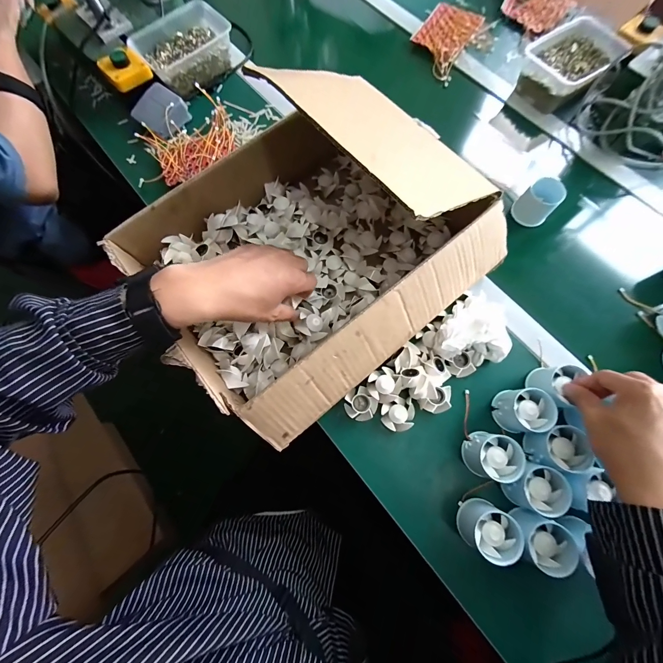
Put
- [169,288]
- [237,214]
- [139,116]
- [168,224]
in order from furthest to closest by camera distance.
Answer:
[139,116]
[237,214]
[168,224]
[169,288]

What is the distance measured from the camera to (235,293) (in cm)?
28.3

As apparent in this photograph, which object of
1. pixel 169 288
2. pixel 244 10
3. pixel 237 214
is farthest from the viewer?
pixel 244 10

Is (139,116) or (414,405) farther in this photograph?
(139,116)

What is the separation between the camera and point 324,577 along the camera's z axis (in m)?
0.47

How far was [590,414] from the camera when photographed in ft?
1.04

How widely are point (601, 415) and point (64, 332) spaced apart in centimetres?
50.2

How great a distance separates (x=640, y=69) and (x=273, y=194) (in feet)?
2.27

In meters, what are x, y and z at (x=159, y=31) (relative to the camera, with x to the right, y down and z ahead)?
(-0.335, -0.583, 0.583)

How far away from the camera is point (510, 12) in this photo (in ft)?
2.16

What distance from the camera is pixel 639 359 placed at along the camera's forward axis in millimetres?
461

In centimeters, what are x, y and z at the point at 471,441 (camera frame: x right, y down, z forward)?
(18.1, 14.2, 38.8)

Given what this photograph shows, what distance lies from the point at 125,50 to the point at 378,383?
2.448 ft

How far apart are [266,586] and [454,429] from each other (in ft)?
1.11

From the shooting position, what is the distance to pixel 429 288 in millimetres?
359

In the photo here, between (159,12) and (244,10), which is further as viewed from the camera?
(244,10)

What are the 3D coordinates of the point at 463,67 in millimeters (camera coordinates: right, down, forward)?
(265, -528, 602)

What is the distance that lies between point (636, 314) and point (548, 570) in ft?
1.28

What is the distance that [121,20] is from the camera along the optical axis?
56.2cm

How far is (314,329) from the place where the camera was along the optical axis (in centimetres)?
39.0

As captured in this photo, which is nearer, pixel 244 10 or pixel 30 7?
pixel 30 7

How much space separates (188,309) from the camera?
0.877ft

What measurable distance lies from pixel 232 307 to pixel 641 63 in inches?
33.45
